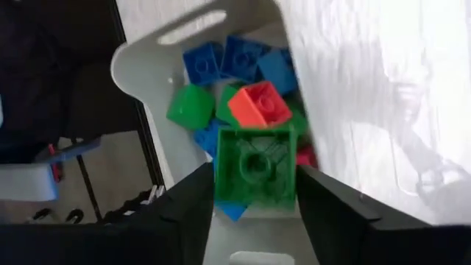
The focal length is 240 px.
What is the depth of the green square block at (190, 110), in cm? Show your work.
True span ≈ 3.9 cm
Edge pixels: (184, 126), (201, 87)
Span in pixels = √((201 - 184)² + (126 - 87)²) = 43 px
Distance from the camera = focal length · true span / span in pixels = 240 · 3.9 / 43 = 21.8 cm
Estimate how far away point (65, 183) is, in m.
1.810
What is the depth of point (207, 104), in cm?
22.5
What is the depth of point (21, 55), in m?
0.638
